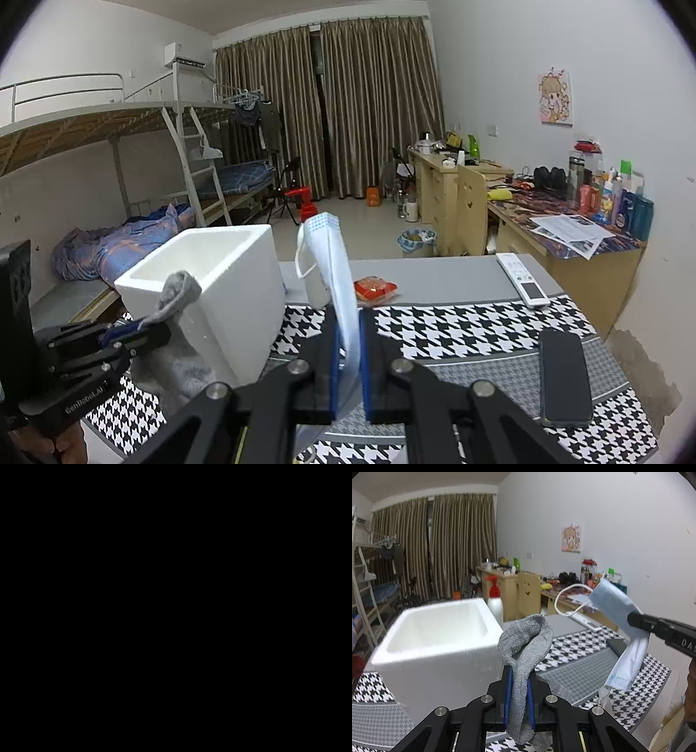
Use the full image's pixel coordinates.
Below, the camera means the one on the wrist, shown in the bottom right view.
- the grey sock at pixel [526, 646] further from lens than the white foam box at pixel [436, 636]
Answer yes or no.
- no
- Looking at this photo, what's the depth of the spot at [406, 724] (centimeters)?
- 14.9 centimeters
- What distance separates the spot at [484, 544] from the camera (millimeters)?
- 3410 millimeters
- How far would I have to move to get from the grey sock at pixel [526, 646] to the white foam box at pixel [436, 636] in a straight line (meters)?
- 0.228 meters
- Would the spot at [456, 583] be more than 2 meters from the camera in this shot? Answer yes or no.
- yes
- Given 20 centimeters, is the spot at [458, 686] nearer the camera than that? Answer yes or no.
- yes
